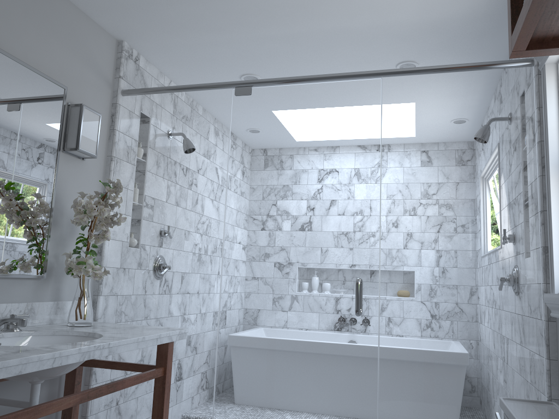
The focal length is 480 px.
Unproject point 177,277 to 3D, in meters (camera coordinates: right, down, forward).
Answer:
(-1.21, 0.82, 5.77)

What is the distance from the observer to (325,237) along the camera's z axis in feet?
22.4

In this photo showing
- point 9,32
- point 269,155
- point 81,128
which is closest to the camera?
point 9,32

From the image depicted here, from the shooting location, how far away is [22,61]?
7.23ft

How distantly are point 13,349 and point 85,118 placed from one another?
136cm

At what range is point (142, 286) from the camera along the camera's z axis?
216 inches

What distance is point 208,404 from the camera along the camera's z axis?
216 inches

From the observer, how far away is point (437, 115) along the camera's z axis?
6.99 meters

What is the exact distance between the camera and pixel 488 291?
5752mm

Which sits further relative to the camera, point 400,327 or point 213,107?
point 213,107

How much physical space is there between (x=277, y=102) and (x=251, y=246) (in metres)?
2.14

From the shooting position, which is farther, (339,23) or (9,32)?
(339,23)

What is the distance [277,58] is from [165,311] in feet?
11.3

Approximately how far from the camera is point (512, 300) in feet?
16.2

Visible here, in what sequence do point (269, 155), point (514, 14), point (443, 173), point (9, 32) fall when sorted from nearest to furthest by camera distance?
point (514, 14), point (9, 32), point (443, 173), point (269, 155)

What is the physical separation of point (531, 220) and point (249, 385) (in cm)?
351

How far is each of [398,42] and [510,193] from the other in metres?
3.46

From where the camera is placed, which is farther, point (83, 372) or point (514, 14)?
point (83, 372)

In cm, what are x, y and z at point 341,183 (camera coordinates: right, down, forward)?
(93, -39, 726)

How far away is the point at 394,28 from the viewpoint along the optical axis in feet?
8.79

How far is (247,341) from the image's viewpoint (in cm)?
560

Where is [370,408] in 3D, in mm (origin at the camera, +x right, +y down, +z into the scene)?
(948, 2081, 5049)

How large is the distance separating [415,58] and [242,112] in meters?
4.53
